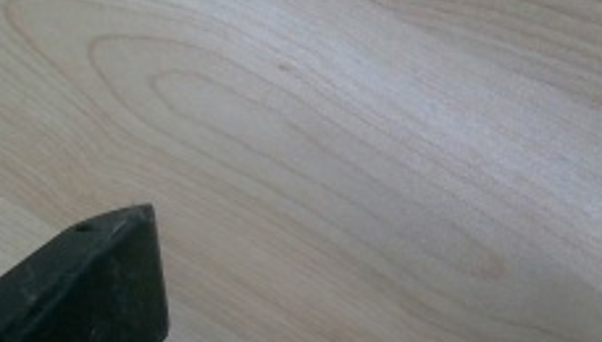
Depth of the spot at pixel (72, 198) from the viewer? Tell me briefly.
16.0 centimetres, roughly.
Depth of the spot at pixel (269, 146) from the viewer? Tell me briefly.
15.1 centimetres, roughly.
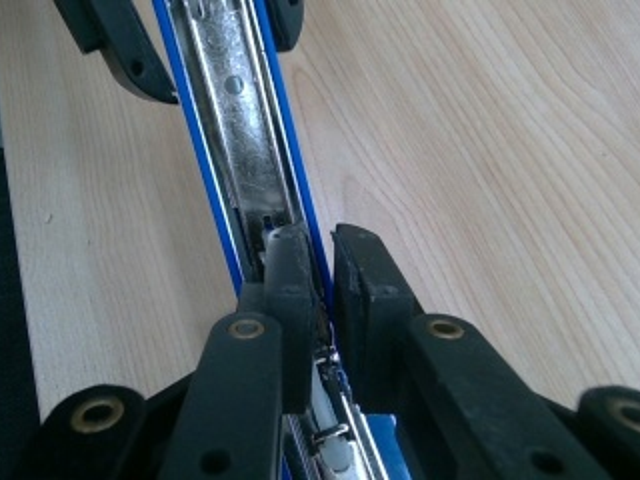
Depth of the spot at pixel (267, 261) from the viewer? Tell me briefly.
8.2 centimetres, roughly.
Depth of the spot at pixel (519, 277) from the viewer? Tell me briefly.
17.1 centimetres, roughly.
